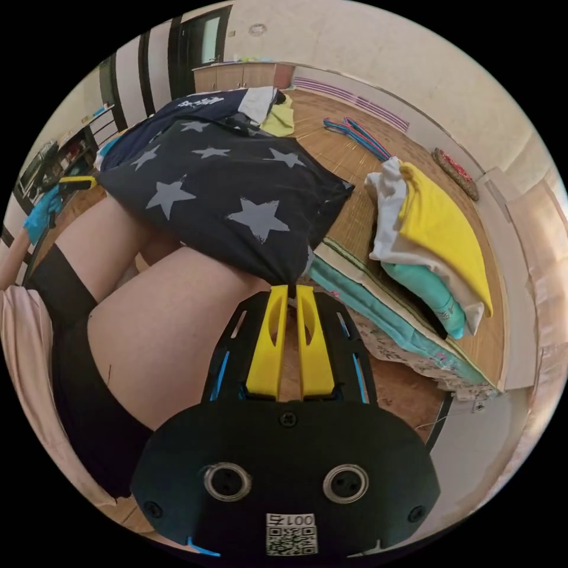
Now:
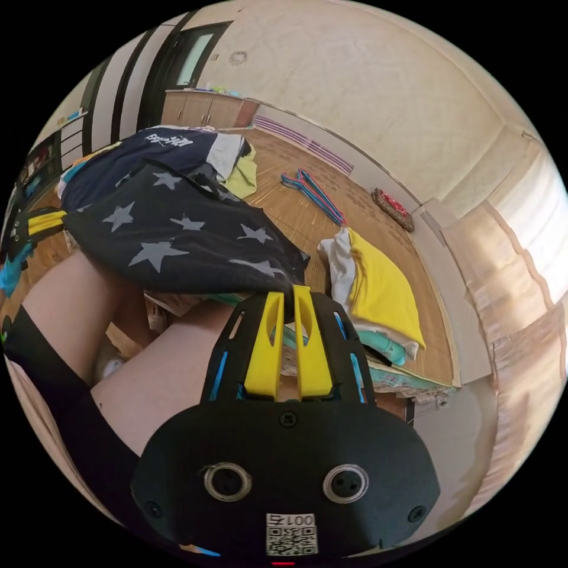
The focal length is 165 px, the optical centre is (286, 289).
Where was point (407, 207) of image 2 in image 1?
[470, 173]
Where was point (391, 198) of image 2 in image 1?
[453, 160]
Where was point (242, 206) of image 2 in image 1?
[274, 137]
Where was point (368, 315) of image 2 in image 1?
[425, 239]
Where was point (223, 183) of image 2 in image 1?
[258, 126]
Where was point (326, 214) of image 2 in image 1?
[378, 158]
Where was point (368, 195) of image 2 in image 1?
[428, 154]
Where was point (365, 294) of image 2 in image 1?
[420, 213]
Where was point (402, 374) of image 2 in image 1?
[455, 355]
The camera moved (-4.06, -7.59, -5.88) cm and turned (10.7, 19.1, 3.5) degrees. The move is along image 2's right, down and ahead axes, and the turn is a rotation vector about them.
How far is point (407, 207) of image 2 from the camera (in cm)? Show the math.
Match in image 1: (470, 173)
Lens distortion: too large to triangulate
Estimated depth ≈ 157.4 cm
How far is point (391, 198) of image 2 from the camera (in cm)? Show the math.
Match in image 1: (453, 160)
Lens distortion: too large to triangulate
Estimated depth ≈ 149.6 cm
